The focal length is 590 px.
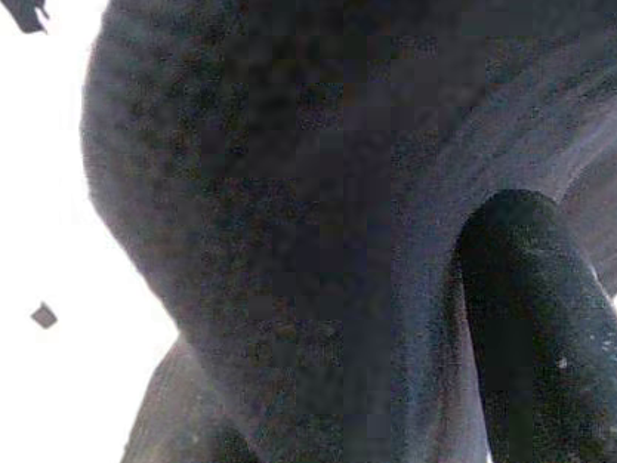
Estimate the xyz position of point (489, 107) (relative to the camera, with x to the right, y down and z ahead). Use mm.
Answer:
(19, -13, 60)

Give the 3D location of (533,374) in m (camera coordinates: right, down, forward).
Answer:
(0.024, 0.015, 0.061)

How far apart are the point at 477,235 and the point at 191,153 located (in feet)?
0.143

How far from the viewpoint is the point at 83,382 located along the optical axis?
2.734 feet

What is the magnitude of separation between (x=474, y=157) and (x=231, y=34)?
0.031 m

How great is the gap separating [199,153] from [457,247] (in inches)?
1.75

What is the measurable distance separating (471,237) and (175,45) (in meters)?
0.049

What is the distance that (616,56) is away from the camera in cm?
6.5

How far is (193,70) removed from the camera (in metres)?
0.054

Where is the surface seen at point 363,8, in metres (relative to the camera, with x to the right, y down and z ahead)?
(0.005, -0.020, 0.051)

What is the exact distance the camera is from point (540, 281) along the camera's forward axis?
66mm

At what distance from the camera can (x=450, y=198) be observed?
69 mm

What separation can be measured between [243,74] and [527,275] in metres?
0.040

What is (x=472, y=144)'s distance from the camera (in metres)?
0.063

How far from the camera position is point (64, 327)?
0.863 meters

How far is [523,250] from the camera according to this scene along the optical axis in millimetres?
72

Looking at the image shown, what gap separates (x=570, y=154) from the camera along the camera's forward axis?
3.70 inches
